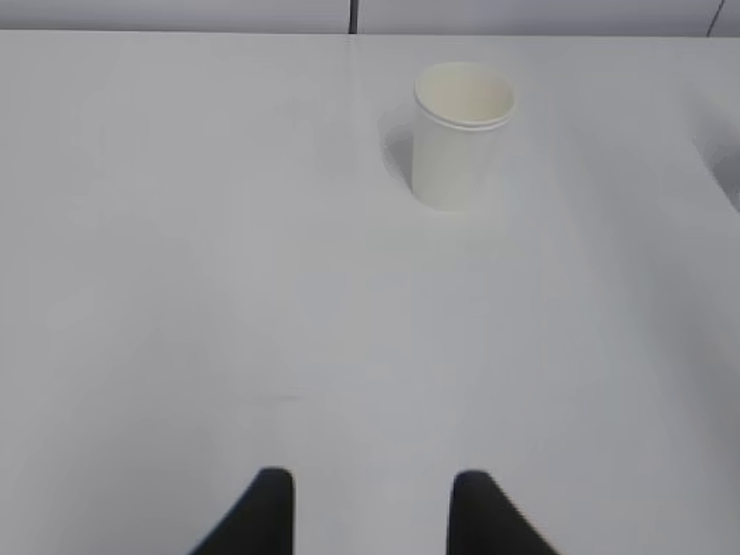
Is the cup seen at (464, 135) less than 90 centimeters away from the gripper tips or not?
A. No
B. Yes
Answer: B. Yes
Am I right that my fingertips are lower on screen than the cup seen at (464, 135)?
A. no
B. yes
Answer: B. yes
